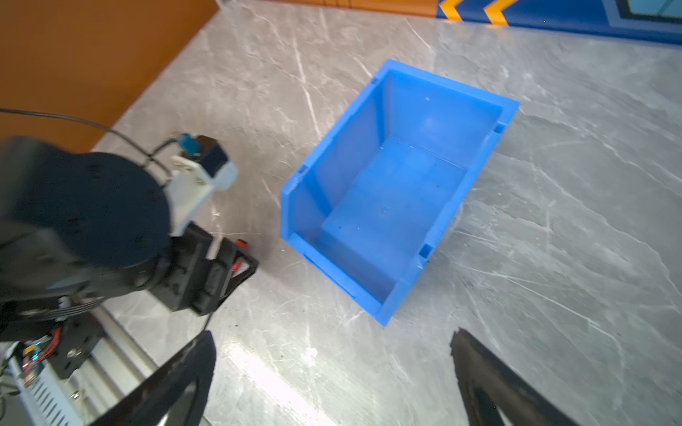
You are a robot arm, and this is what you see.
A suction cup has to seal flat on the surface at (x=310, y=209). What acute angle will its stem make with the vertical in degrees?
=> 89 deg
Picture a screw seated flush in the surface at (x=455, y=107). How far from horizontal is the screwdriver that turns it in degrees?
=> 4 deg
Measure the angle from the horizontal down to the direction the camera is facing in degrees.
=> 65 deg
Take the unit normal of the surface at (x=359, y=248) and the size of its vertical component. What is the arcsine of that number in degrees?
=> 90 deg
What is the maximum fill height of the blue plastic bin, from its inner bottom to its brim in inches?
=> 4.2 inches
